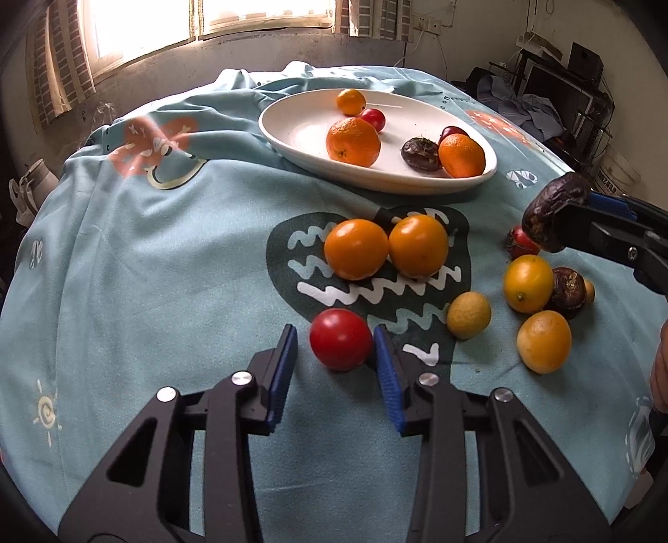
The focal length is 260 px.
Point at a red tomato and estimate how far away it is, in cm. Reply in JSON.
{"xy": [340, 339], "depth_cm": 10.7}
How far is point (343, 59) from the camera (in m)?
0.85
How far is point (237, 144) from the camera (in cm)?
22.3
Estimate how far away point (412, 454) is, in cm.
9.2
